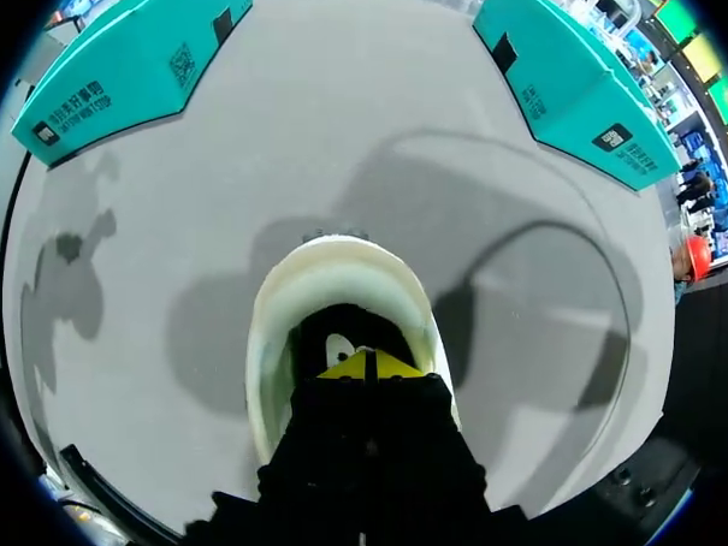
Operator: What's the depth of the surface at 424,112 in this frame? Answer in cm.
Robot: ~20.5 centimeters
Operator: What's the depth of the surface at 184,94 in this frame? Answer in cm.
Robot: ~16.4 centimeters
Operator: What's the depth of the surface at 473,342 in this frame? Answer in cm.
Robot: ~17.9 centimeters
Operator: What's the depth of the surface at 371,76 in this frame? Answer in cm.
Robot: ~20.5 centimeters
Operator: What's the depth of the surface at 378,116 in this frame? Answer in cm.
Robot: ~19.8 centimeters
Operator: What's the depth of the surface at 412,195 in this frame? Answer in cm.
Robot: ~19.0 centimeters
